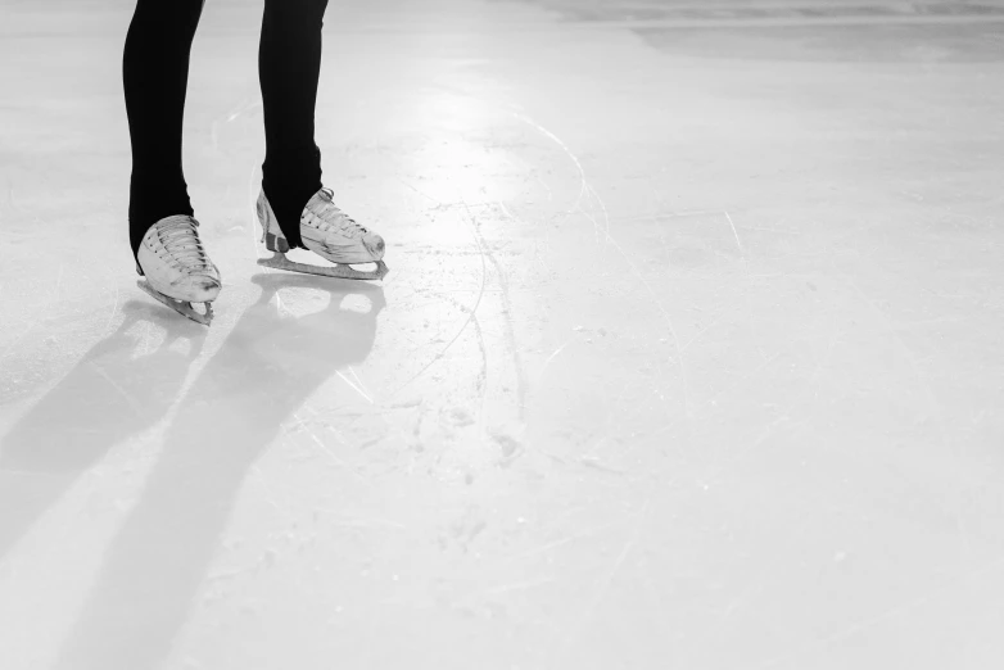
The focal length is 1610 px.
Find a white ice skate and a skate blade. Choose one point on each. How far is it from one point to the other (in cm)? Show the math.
White ice skate: at (324, 240), depth ~ 311.7 cm
Skate blade: at (325, 271), depth ~ 316.4 cm
Difference across the image ~ 5.8 cm
Depth difference = 316.4 - 311.7 = 4.7 cm
Straight-line distance = sqrt(difference across the image**2 + depth difference**2) = sqrt(5.8**2 + 4.7**2) = 7.5 cm
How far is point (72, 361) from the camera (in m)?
2.77
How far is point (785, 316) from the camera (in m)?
2.97
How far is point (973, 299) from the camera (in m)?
3.06
